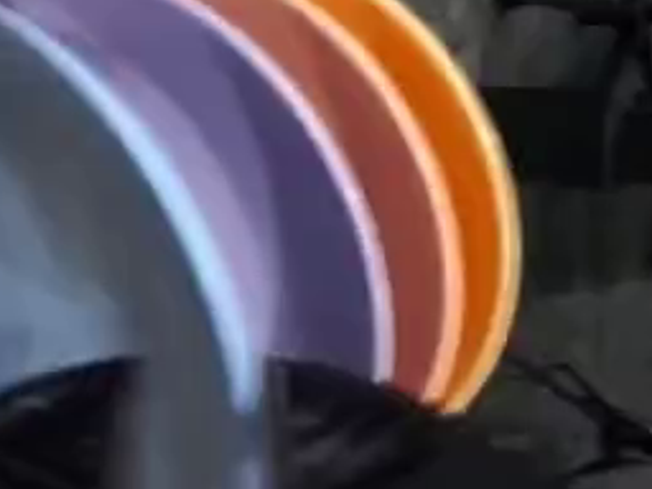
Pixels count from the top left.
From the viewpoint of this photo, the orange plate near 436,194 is 23.3 centimeters away.
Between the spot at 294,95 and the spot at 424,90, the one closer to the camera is the spot at 294,95.
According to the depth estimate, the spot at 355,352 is 22.0 centimeters from the camera.
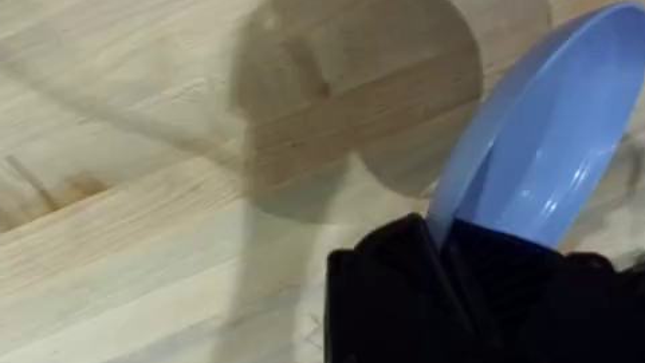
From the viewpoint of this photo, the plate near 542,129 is 21.7 centimeters away.
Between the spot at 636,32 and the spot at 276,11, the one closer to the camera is the spot at 636,32.
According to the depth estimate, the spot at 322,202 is 37.6 centimeters from the camera.
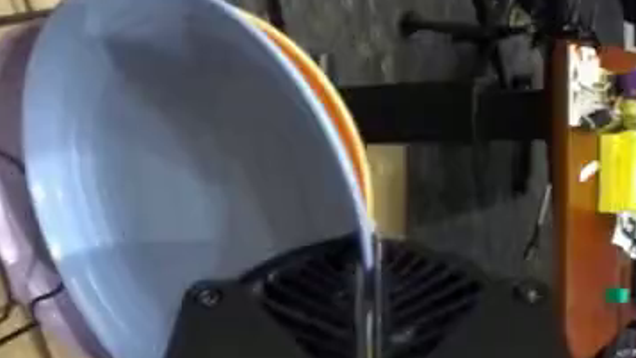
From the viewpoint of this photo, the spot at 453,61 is 232.4 centimeters away.
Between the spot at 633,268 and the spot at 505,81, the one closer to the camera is the spot at 633,268.
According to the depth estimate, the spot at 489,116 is 139.3 centimeters from the camera.
